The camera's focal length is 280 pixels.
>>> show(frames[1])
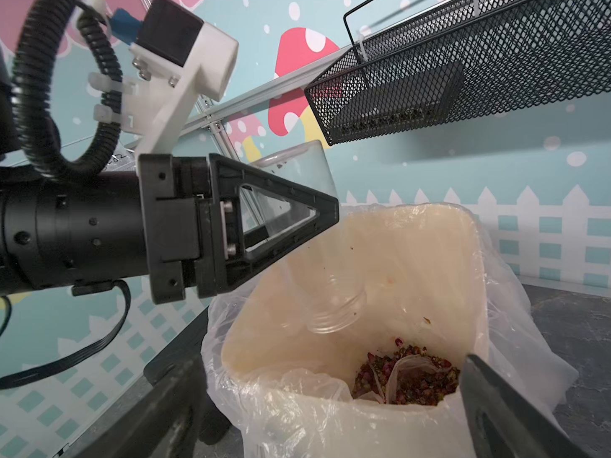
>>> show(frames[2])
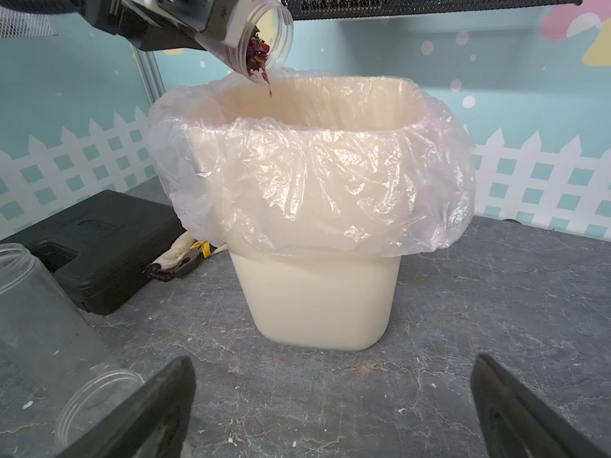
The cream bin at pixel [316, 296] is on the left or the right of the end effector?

left

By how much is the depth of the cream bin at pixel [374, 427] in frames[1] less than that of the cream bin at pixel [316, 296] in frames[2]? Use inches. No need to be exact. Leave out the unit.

5

